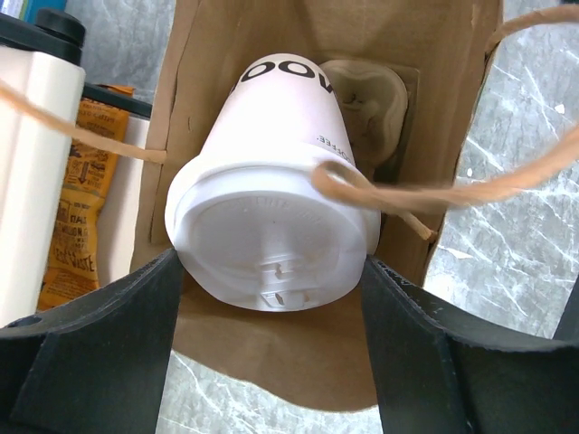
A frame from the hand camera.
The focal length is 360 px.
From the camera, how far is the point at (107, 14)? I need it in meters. 0.447
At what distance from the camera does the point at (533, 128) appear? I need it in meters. 0.362
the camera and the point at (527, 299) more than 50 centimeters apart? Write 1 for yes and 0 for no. 0
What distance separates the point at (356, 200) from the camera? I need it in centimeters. 12.1
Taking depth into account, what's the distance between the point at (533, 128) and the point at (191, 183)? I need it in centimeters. 38.2
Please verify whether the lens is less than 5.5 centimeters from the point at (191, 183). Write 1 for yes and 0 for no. 0
